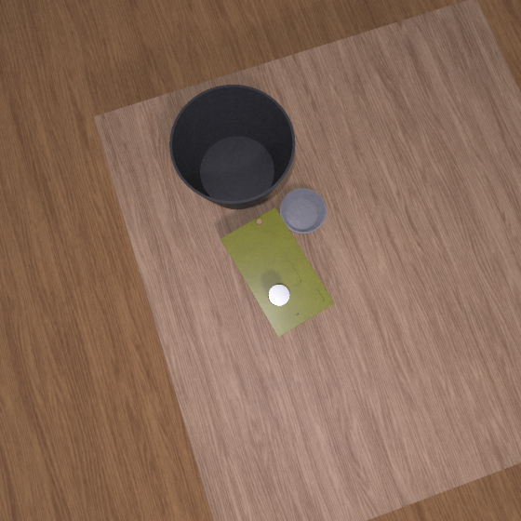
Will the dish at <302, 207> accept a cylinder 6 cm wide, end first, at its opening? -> yes
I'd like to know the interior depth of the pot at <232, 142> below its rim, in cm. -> approx. 13 cm
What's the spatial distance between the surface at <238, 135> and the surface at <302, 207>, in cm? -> approx. 21 cm
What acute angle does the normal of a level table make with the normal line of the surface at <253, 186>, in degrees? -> approx. 0 deg
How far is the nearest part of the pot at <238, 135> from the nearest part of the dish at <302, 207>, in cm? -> approx. 3 cm
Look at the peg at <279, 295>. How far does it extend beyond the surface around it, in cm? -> approx. 5 cm
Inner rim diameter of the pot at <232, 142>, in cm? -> approx. 21 cm
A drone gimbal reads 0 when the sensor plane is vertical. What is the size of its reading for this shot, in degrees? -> approx. 82 deg
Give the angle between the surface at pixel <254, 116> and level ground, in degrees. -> approx. 78 deg
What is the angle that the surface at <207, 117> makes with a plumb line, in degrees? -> approx. 12 deg
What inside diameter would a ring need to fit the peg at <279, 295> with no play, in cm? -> approx. 4 cm
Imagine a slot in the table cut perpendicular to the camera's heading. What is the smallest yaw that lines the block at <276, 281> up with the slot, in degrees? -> approx. 59 deg
